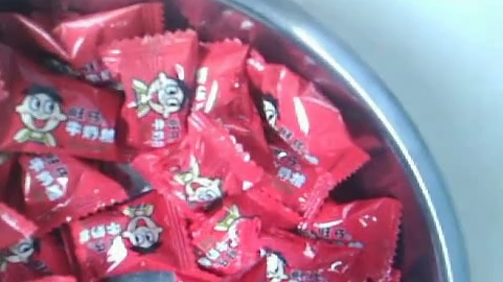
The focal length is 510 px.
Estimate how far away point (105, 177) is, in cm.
16.3
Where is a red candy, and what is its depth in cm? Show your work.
Position in the image: (155, 66)
Endpoints: (147, 36), (167, 145)
Size in the image = sqrt((167 - 147)^2 + (145 - 36)^2) = 111 px
Real size: about 3.2 cm
Depth = focal length * real size / size in the image = 510 * 3.2 / 111 = 14.7 cm
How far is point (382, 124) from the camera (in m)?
0.14
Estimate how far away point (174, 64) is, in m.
0.15
